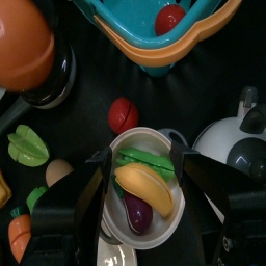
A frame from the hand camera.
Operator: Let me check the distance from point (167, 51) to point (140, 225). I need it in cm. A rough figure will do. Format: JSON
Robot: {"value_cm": 18}
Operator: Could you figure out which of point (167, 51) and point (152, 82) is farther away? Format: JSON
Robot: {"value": "point (152, 82)"}
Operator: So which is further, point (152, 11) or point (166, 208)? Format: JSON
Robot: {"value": "point (152, 11)"}
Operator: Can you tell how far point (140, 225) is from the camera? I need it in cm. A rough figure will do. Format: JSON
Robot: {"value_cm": 23}
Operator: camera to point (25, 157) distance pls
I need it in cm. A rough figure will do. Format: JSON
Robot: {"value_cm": 29}
